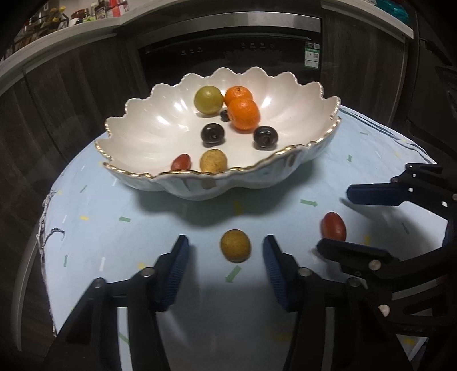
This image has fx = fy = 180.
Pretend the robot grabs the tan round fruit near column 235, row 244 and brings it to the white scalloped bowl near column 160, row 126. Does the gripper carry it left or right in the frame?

Left

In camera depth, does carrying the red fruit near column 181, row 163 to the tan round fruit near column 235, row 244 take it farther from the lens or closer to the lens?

Closer

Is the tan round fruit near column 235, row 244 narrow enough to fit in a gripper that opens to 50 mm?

Yes

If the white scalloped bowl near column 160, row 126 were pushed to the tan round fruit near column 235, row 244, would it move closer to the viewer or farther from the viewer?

Closer

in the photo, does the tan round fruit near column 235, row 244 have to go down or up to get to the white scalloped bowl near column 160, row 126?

Up

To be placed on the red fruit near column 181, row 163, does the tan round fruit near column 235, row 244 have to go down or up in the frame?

Up

